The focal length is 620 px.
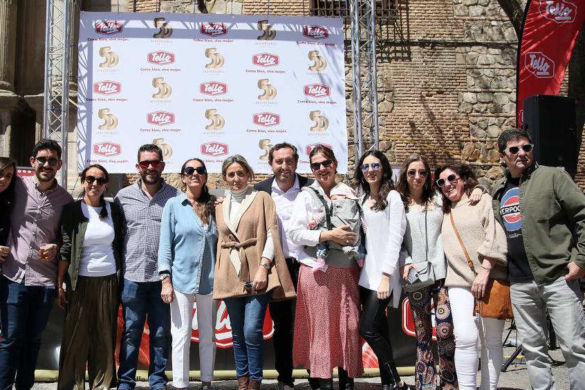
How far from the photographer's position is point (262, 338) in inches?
188

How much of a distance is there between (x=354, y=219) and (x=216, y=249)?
1147 mm

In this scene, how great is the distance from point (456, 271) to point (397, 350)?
173 cm

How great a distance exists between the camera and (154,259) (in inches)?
198

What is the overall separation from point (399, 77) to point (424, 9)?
5.25 feet

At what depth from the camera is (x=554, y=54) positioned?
29.8 ft

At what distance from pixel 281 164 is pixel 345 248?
1082mm

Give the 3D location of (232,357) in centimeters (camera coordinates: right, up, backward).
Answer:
(-59, -160, -608)

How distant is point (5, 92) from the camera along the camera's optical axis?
1149cm

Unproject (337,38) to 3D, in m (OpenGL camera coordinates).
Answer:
(0.65, 2.32, -9.27)

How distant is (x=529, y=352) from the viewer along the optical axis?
446 centimetres

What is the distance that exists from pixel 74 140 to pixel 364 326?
27.9ft

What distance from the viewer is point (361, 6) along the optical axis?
433 inches

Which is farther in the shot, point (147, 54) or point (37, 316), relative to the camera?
point (147, 54)

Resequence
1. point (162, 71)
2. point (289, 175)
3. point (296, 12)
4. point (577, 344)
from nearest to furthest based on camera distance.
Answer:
point (577, 344)
point (289, 175)
point (162, 71)
point (296, 12)

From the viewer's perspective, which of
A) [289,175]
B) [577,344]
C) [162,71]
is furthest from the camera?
[162,71]

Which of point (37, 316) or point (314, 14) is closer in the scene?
point (37, 316)

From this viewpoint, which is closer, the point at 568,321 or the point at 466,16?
the point at 568,321

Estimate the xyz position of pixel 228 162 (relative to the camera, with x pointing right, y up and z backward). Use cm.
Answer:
(-52, 26, -498)

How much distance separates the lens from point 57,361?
580cm

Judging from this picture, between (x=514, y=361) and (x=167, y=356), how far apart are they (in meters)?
3.99

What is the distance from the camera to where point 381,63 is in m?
13.7

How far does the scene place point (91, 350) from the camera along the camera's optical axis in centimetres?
498
